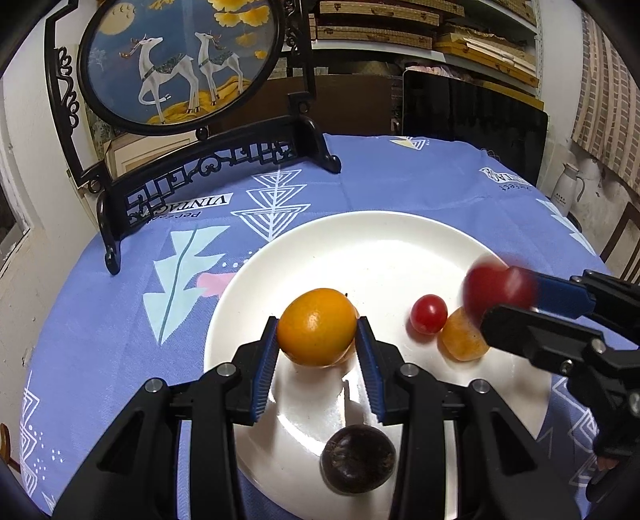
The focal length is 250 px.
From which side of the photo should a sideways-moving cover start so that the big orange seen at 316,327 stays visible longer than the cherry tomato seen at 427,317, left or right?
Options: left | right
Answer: right
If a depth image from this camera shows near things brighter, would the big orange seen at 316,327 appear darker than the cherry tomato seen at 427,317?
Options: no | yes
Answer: no
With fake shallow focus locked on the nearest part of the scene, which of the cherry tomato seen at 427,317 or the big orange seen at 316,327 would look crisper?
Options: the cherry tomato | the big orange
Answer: the big orange
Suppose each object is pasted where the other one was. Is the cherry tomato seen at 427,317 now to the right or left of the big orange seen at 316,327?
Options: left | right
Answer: left
